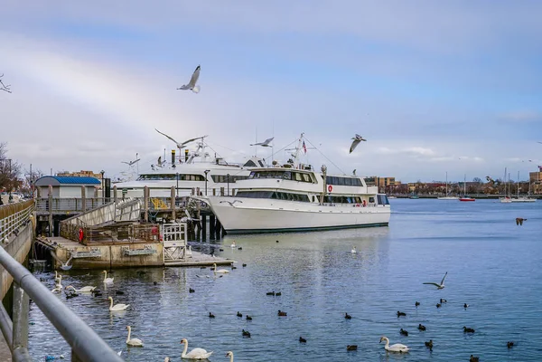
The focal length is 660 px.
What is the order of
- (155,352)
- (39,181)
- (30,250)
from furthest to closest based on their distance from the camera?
1. (39,181)
2. (30,250)
3. (155,352)

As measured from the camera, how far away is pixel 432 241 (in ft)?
193

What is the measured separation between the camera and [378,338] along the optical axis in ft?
63.5

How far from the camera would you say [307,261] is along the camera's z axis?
39156 millimetres

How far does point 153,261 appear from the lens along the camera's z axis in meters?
32.8

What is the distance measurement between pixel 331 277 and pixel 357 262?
6.94 metres

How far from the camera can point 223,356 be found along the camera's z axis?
56.7 ft

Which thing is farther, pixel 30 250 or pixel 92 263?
pixel 30 250

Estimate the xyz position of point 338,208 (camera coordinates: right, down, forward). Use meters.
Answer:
(6.90, 2.82, 67.94)

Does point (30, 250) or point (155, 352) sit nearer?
point (155, 352)

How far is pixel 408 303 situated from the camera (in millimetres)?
25062

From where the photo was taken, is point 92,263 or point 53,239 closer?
point 92,263

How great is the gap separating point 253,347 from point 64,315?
16.4m

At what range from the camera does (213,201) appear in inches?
2285

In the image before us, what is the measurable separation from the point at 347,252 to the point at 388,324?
80.0 feet

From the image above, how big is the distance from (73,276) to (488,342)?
61.0 feet

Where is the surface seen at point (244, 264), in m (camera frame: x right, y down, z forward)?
(-1.45, 4.54, 36.00)

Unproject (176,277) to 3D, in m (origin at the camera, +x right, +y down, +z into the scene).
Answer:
(-4.33, 4.41, 30.39)

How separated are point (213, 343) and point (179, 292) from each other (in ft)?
26.3

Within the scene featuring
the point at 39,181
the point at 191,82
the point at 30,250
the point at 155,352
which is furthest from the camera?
the point at 39,181

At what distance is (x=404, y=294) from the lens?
27297mm

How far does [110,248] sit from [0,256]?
2851 centimetres

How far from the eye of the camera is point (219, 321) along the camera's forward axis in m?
21.3
